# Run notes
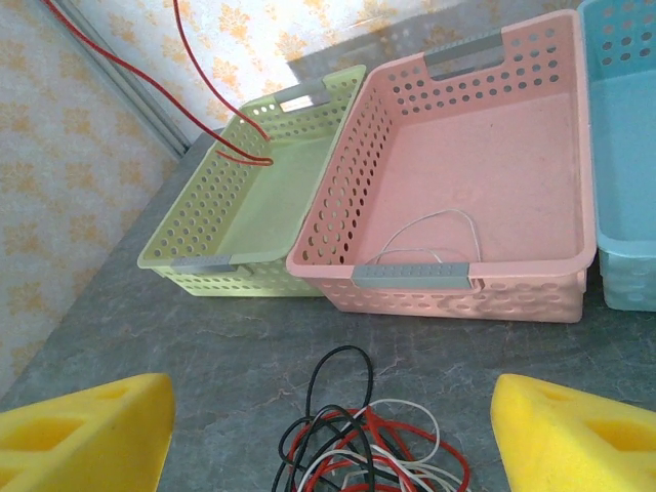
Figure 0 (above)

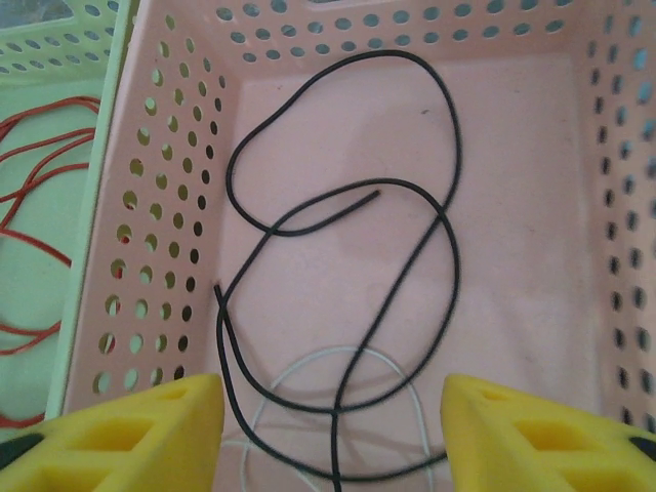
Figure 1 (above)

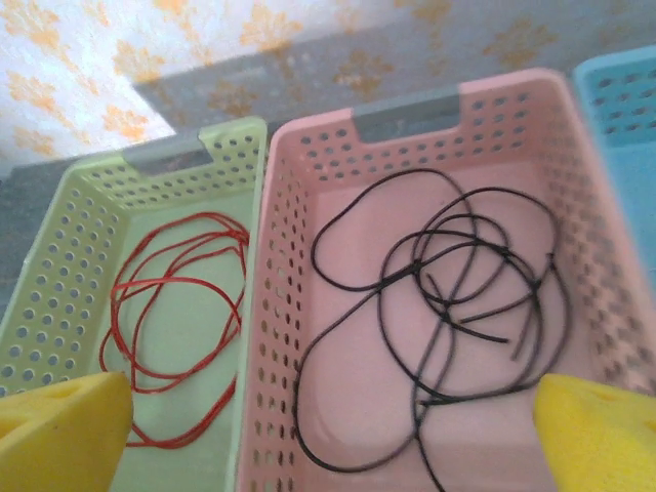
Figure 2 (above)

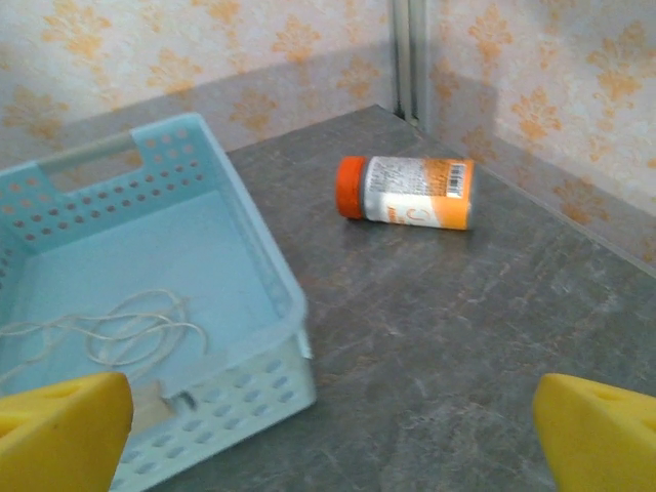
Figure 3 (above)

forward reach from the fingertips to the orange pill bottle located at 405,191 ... 9 inches
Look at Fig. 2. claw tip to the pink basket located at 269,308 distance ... 7 inches
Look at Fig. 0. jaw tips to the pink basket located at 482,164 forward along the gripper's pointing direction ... 13 inches
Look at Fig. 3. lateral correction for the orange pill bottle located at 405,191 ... 2 inches right
